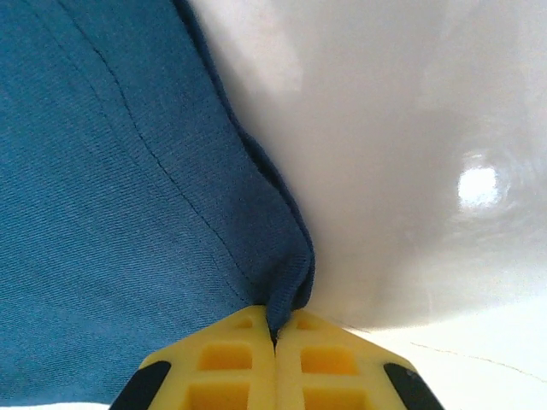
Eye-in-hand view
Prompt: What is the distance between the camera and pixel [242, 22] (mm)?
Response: 60 millimeters

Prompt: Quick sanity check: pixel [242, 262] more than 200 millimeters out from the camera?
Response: No

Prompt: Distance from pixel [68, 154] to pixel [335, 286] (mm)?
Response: 74 millimeters

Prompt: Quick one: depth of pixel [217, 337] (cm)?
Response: 7.2 centimeters

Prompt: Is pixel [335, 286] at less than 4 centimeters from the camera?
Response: No

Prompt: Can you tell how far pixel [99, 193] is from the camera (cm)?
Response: 8.5 centimeters

